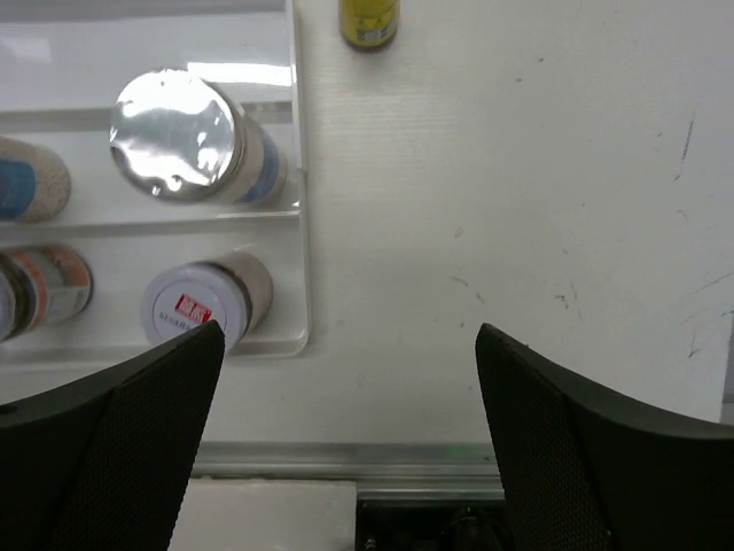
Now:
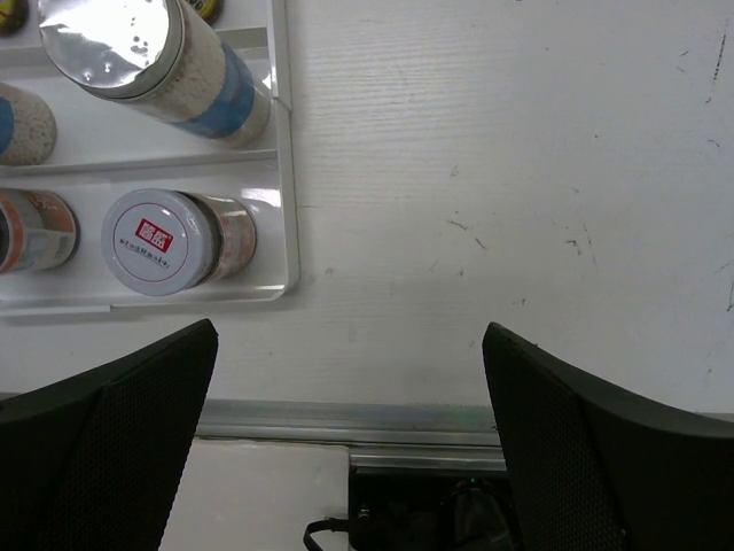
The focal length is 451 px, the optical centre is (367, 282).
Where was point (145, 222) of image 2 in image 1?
[184, 297]
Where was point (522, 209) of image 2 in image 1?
[517, 267]
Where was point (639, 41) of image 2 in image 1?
[620, 123]
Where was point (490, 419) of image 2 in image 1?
[484, 450]
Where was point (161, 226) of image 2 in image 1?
[200, 301]
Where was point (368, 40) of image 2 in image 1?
[380, 110]
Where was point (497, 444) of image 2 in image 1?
[491, 471]
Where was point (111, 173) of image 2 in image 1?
[127, 227]
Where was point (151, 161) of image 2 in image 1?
[169, 217]
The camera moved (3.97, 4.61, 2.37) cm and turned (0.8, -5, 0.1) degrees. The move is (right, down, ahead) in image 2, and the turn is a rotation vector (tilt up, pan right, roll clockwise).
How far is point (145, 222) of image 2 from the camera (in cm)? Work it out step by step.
Same point in image 1: (184, 297)
Lens distortion: small
With the camera's turn undone = (184, 297) rotated by (-0.8, 5, -0.1) degrees = (228, 303)
Parallax in x = 228 - 145 = 83 px
Pixels from centre = 228 - 367 = -139 px
Depth = (focal length * move right - pixels from centre * move ahead) / parallax = (451 * 3.97 - (-139) * 2.37) / 83 = (1790.47 - (-329.43)) / 83 = 2119.9 / 83 = 25.5 cm
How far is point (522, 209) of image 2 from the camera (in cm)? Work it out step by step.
Same point in image 1: (517, 267)
Lens distortion: small
With the camera's turn undone = (517, 267) rotated by (-0.8, 5, -0.1) degrees = (562, 273)
Parallax in y = 273 - 209 = 64 px
Pixels from centre = 273 - 282 = -9 px
Depth = (focal length * move down - pixels from centre * move ahead) / parallax = (451 * 4.61 - (-9) * 2.37) / 64 = (2079.11 - (-21.33)) / 64 = 2100.44 / 64 = 32.8 cm
